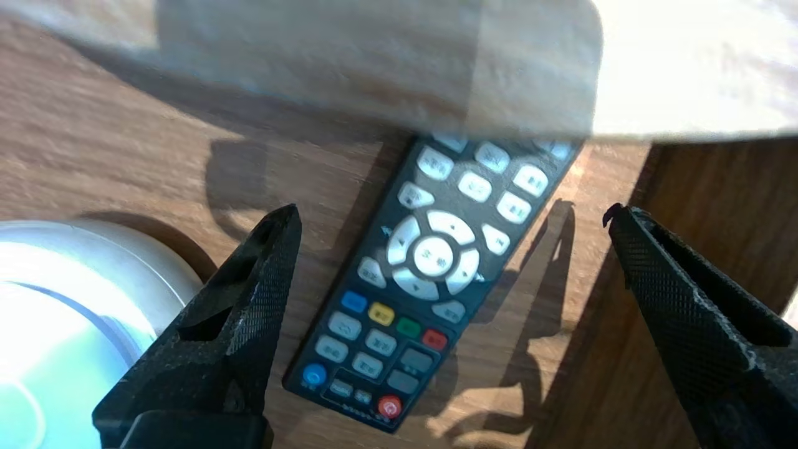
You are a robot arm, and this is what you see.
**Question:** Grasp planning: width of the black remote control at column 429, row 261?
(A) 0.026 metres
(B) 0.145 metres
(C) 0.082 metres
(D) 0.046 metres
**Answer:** D

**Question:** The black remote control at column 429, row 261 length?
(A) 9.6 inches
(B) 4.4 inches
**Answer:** B

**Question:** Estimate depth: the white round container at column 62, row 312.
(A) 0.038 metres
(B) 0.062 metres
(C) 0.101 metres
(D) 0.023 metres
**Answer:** C

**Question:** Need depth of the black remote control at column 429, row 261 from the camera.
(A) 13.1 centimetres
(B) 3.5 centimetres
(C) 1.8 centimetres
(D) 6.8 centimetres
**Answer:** A

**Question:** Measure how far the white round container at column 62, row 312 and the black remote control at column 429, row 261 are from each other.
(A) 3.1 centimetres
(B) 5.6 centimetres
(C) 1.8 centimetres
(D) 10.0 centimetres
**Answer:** D

